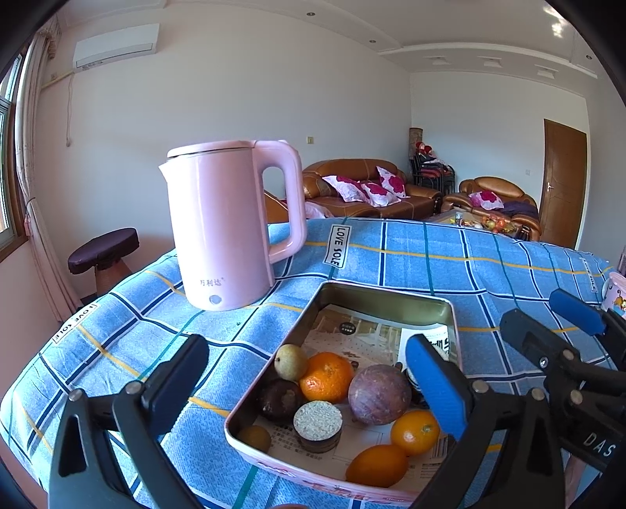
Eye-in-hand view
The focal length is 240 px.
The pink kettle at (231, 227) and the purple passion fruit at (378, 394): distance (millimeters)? 238 mm
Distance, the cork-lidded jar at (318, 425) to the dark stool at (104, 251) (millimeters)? 1708 mm
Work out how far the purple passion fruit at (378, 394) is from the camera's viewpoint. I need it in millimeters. 141 mm
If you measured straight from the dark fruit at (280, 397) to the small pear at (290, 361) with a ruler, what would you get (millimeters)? 29 mm
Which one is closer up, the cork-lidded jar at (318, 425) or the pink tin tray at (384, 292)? the cork-lidded jar
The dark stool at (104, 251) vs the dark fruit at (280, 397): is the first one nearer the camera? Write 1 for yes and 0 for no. 0
